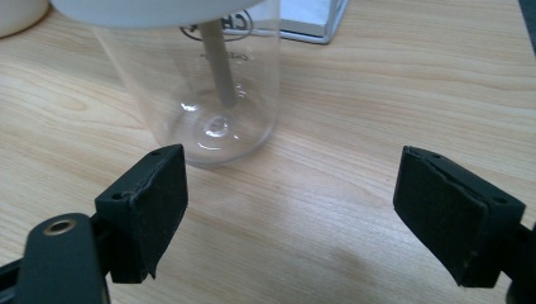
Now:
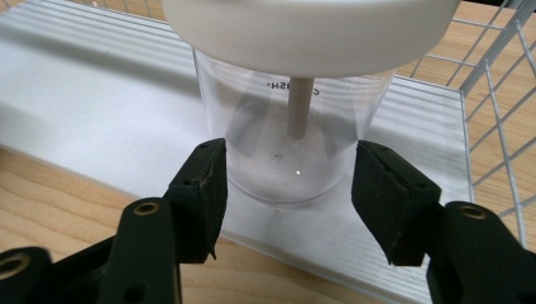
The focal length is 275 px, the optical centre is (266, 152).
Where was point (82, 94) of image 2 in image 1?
out of view
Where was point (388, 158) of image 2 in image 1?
on the gripper
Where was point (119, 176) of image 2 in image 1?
out of view
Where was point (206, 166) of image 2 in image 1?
on the gripper
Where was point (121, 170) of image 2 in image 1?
out of view
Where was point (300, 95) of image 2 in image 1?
moved
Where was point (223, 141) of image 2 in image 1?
on the gripper
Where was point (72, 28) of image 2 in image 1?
out of view
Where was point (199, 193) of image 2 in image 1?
on the gripper
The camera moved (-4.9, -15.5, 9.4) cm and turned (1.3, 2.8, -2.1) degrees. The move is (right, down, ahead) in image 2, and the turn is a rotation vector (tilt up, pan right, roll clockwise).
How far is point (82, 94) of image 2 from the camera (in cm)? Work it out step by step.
In image 1: out of view, so can't triangulate
Estimated depth ≈ 18.3 cm
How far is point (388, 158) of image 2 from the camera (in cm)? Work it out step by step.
In image 1: it moves with the camera, so can't triangulate
Estimated depth ≈ 8.6 cm
